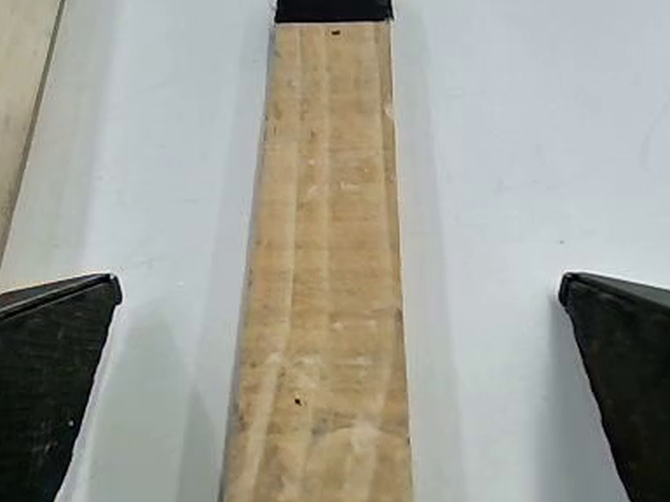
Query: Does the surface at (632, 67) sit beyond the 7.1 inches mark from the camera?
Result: No
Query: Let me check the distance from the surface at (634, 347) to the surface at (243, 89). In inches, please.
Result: 4.0
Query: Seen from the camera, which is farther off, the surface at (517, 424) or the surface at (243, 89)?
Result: surface at (243, 89)
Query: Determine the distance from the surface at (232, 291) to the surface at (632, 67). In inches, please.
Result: 4.2
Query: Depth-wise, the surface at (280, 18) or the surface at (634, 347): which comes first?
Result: surface at (634, 347)
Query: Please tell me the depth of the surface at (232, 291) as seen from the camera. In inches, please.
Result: 4.3
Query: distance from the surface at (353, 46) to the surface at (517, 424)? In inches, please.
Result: 3.4
